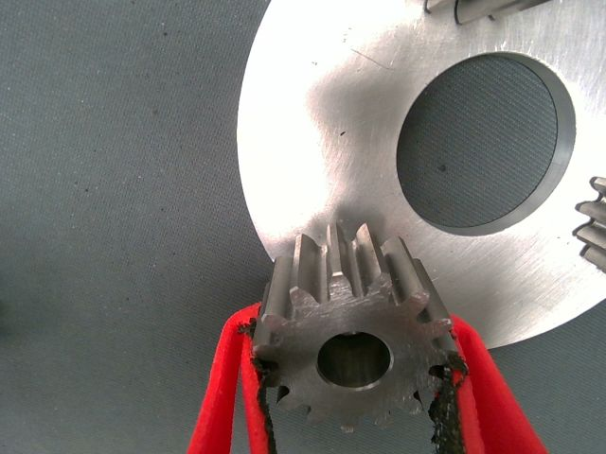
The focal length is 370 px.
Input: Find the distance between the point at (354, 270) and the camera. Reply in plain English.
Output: Seen from the camera, the point at (354, 270) lies at a depth of 77 mm.
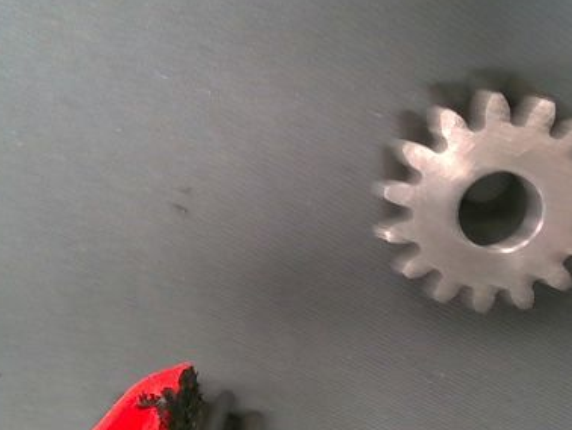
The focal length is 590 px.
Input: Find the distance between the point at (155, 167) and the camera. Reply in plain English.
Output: Seen from the camera, the point at (155, 167) lies at a depth of 137 mm.
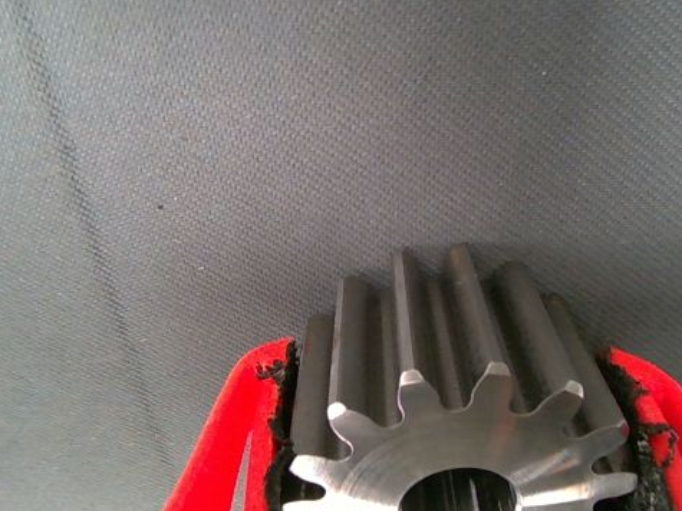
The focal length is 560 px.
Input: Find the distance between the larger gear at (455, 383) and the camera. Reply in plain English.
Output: Seen from the camera, the larger gear at (455, 383) lies at a depth of 71 mm.
